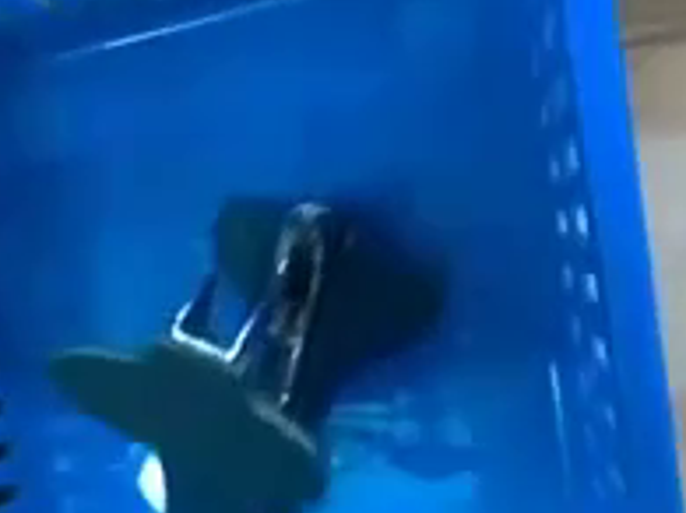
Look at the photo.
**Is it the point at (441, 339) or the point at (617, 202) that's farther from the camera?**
the point at (441, 339)

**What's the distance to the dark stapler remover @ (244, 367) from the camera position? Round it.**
roughly 17 cm

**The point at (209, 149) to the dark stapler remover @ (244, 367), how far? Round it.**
roughly 4 cm

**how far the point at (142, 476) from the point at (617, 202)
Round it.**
roughly 10 cm

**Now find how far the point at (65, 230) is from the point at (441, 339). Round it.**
roughly 7 cm

